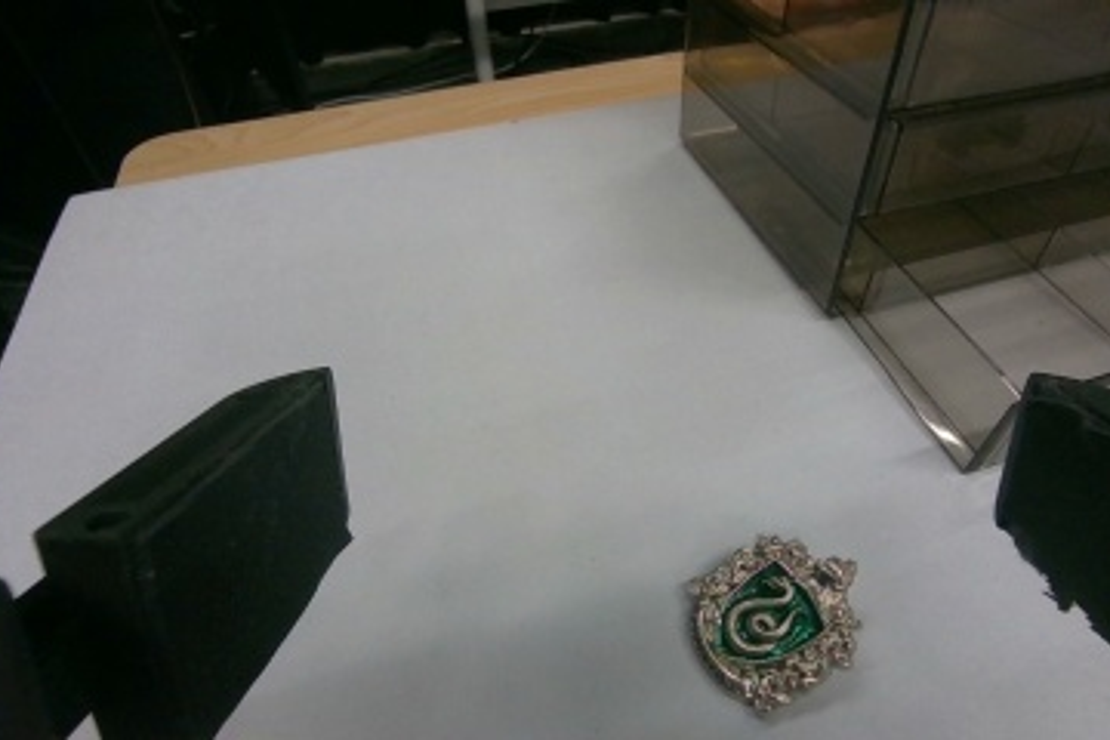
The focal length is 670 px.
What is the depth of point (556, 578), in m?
0.17
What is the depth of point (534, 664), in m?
0.15
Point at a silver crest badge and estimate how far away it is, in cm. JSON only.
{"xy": [778, 624], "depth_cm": 14.8}
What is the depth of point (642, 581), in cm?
16.6
